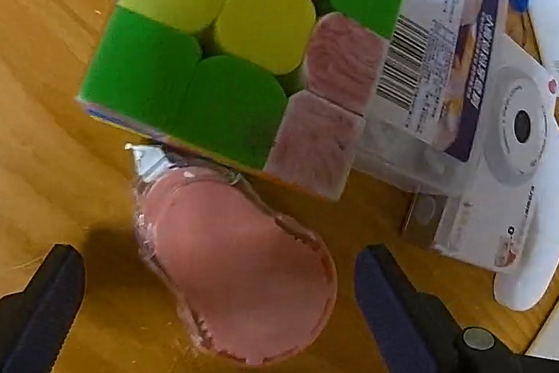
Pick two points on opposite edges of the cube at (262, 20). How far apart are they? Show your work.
Actual span: about 1.8 cm
Opposite edges: (224, 5), (309, 39)
Span in pixels = sqrt((309 - 224)^2 + (39 - 5)^2) = 92 px
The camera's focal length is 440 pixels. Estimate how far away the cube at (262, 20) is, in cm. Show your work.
Depth = focal length * actual span / span in pixels = 440 * 1.8 / 92 = 8.6 cm
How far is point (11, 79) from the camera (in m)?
0.118
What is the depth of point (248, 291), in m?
0.118
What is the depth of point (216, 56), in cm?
7.7
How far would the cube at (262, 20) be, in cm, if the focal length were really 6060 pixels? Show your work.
Depth = focal length * actual span / span in pixels = 6060 * 1.8 / 92 = 118.6 cm
